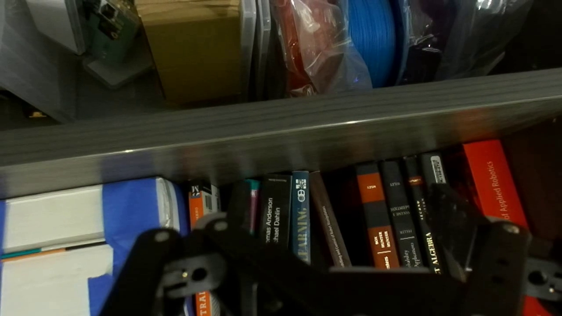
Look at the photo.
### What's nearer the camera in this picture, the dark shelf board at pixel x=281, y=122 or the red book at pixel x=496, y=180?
Between the dark shelf board at pixel x=281, y=122 and the red book at pixel x=496, y=180, the one more in the foreground is the dark shelf board.

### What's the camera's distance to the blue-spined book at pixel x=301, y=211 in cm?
The picture puts the blue-spined book at pixel x=301, y=211 at a depth of 37.6 centimeters.

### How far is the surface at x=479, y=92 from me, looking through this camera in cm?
The distance from the camera to the surface at x=479, y=92 is 24.0 centimeters.

